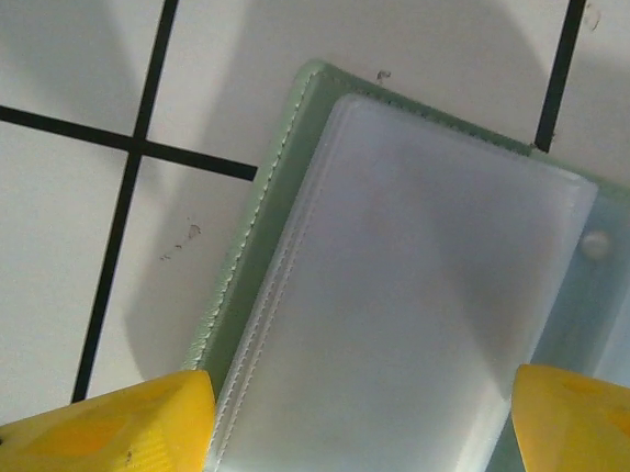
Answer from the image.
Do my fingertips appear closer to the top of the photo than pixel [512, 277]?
no
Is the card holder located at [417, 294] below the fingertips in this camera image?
no
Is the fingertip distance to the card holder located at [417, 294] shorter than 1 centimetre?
no
